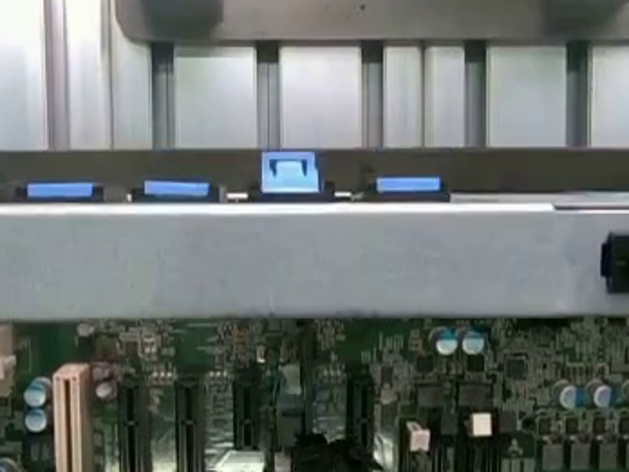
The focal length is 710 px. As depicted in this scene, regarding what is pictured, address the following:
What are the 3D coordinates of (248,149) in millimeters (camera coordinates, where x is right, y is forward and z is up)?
(-25, 272, 33)

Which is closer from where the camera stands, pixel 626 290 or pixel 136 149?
pixel 626 290

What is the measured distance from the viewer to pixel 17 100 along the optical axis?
267 millimetres

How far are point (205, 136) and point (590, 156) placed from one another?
0.14 m

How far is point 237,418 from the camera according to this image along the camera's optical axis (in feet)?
0.84

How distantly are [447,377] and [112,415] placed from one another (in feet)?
0.40

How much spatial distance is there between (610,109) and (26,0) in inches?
8.95

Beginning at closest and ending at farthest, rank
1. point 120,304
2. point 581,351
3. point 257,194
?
point 120,304
point 257,194
point 581,351

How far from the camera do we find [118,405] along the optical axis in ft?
0.83

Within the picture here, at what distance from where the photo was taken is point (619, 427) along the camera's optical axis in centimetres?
26.5

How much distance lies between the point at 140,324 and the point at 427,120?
0.13 m

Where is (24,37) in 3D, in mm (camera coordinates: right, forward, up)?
(-110, 266, 75)

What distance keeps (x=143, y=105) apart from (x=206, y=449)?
0.428 feet

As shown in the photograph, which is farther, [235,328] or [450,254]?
[235,328]

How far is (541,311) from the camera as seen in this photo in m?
0.11

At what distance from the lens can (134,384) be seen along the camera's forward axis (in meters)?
0.25

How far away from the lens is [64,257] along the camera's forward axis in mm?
102

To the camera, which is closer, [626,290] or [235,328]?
[626,290]

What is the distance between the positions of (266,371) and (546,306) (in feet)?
0.54

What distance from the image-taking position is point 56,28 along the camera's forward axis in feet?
0.87

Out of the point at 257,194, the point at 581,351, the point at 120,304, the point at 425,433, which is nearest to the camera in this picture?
the point at 120,304

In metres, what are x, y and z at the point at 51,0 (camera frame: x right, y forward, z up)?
(-0.099, 0.265, 0.089)

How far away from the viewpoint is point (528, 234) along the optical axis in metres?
0.11
